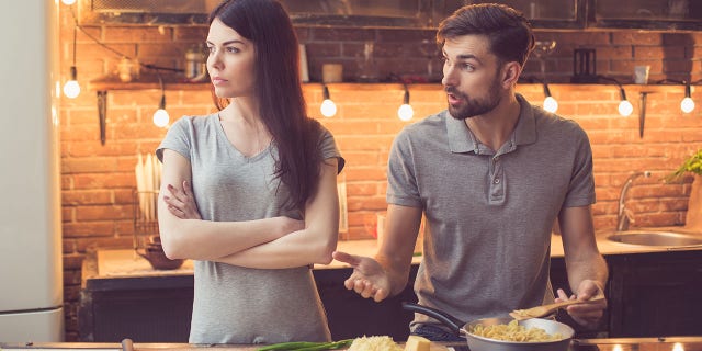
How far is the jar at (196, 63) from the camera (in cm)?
402.7
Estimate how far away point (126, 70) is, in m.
3.996
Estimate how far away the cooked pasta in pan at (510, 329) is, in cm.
190.3
